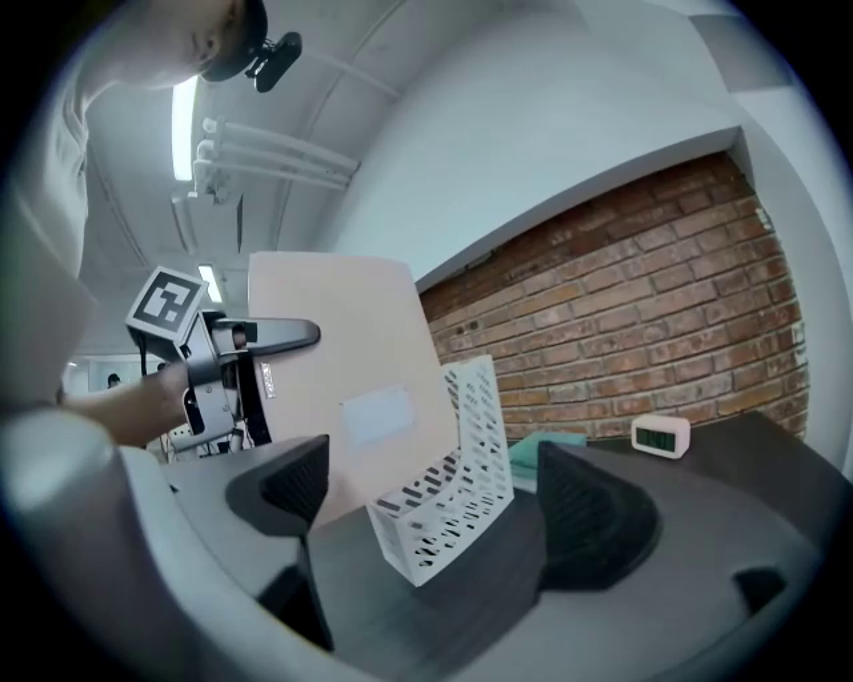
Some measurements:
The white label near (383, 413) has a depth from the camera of 0.237 m.
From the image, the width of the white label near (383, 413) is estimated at 0.060 m.
